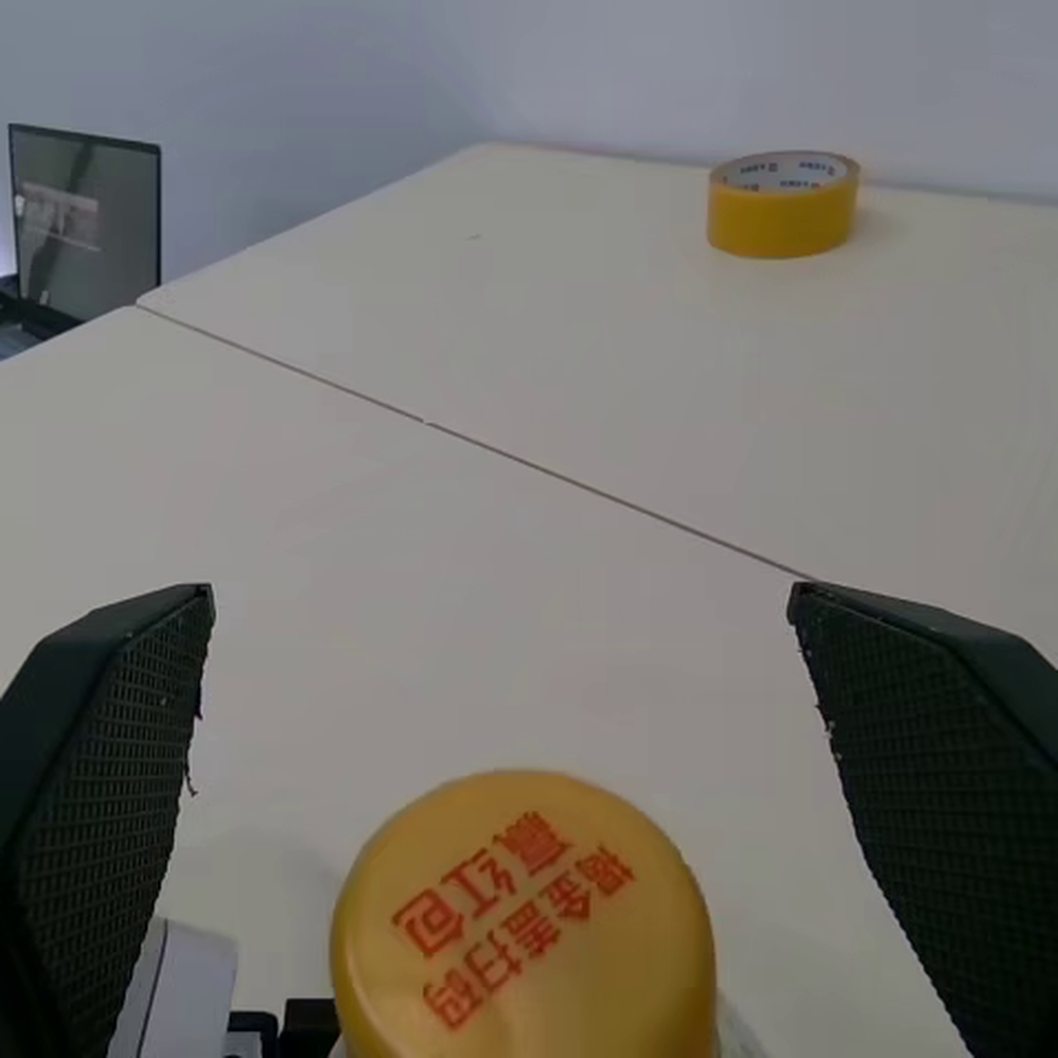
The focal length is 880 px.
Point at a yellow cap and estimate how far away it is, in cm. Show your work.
Location: (519, 915)
Edge pixels: (336, 914), (706, 914)
Span in the image = 706 − 336 = 370 px
Actual span ≈ 3.4 cm
Depth = focal length × actual span / span in the image = 880 × 3.4 / 370 = 8.1 cm
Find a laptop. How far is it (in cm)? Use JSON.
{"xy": [87, 192], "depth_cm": 85.1}
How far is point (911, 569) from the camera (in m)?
0.294
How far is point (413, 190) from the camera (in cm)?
71.9
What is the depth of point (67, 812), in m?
0.064
